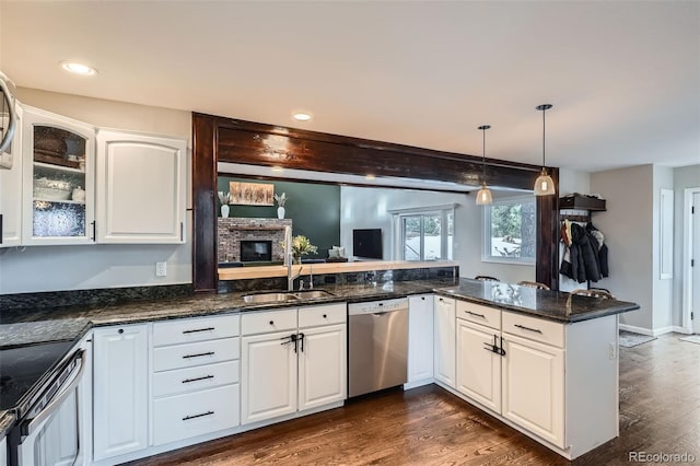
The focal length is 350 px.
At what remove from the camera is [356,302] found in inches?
115

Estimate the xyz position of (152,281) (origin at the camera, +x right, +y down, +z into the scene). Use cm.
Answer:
(-154, 38, 276)

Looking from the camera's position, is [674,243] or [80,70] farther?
[674,243]

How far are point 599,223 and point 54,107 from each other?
6737mm

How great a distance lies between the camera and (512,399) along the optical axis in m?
2.53

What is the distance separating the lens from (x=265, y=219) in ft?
26.9

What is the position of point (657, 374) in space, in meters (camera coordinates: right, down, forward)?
(3.09, 1.42, 3.55)

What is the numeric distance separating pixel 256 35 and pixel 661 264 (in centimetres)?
596

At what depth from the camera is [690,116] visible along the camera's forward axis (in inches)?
116

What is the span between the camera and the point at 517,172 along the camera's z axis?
4.86 meters

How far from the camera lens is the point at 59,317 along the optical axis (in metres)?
2.14

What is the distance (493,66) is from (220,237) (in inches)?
269

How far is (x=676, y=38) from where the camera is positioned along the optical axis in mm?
1784

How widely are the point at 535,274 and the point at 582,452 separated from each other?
3.50 metres

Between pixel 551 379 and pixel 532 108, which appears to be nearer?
pixel 551 379

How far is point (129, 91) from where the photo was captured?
2469 millimetres

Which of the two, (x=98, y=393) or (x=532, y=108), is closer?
(x=98, y=393)

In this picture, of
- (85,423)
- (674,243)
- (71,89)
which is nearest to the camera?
(85,423)

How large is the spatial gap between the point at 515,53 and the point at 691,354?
449 centimetres

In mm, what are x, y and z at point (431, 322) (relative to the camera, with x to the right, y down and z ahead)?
(764, 836, 3320)

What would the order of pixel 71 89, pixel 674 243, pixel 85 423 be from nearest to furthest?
pixel 85 423, pixel 71 89, pixel 674 243

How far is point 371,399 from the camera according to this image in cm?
304

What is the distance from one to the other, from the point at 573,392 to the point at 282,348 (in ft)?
6.35
